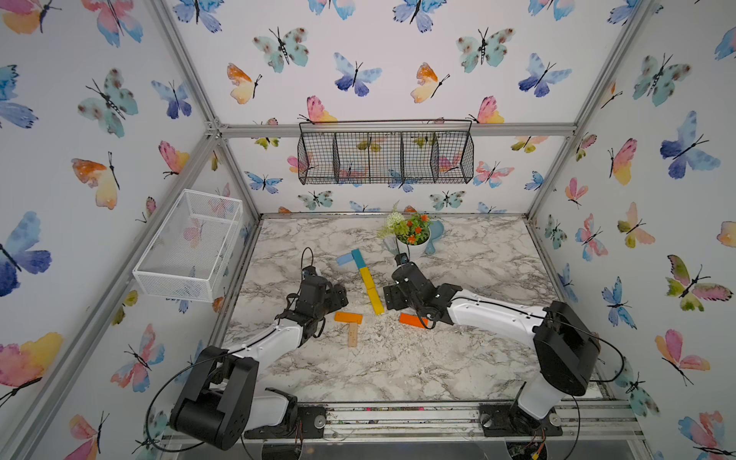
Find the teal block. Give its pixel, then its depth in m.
(356, 253), 1.111 m
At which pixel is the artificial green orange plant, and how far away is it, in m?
(413, 230), 0.983 m
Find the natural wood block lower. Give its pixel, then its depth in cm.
(352, 326), 91.6 cm
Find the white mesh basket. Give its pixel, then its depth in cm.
(196, 239), 89.3 cm
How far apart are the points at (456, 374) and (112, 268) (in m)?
0.869
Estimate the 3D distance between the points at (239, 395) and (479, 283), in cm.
81.1
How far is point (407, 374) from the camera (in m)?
0.837
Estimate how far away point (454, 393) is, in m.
0.806
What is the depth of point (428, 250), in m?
1.071
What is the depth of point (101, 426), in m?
0.577
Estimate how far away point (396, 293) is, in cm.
78.3
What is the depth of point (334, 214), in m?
1.284
